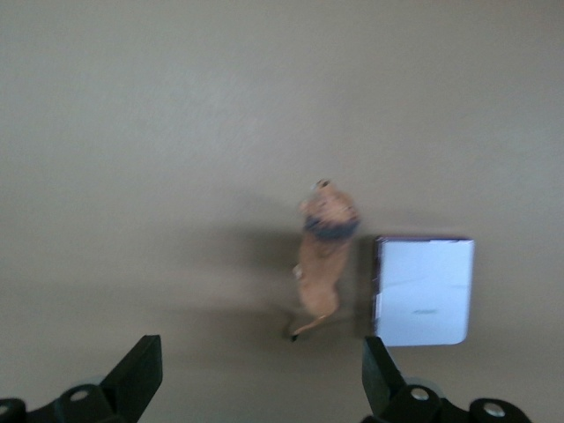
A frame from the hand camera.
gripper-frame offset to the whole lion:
right 36 millimetres, then up 32 millimetres, then forward 53 millimetres
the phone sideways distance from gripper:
right 118 millimetres
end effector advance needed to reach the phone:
100 millimetres
